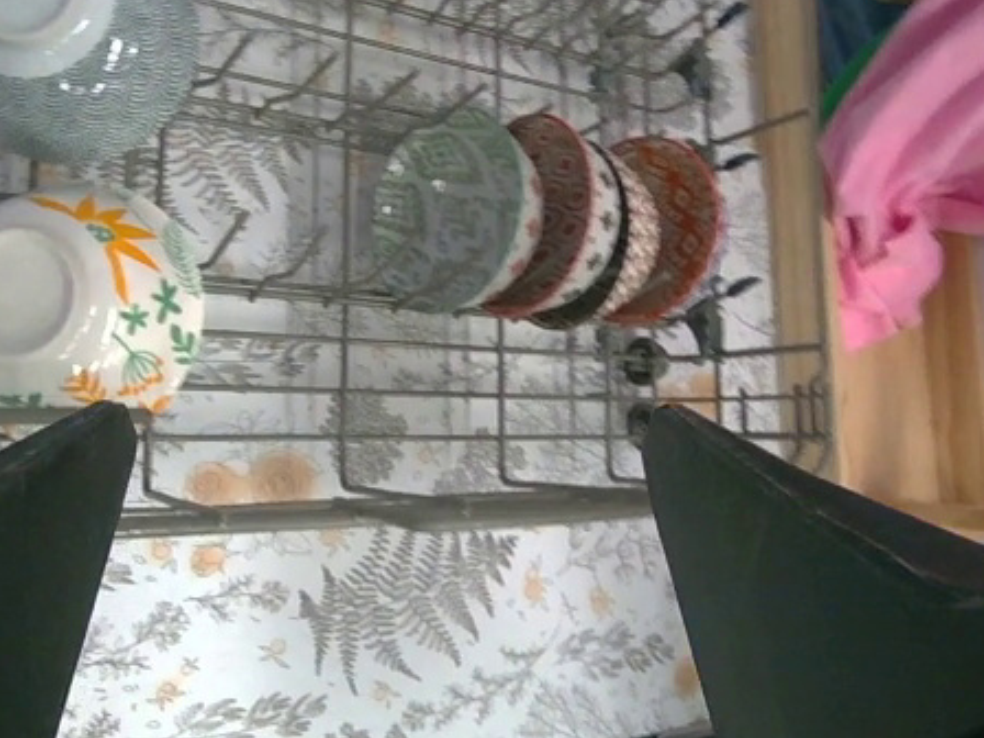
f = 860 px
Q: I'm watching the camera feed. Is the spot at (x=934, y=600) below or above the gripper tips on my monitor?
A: below
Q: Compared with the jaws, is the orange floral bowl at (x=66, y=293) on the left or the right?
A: left
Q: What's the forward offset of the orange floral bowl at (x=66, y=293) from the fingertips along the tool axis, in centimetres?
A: ~13.8 cm
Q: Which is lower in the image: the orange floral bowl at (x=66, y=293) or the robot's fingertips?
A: the robot's fingertips
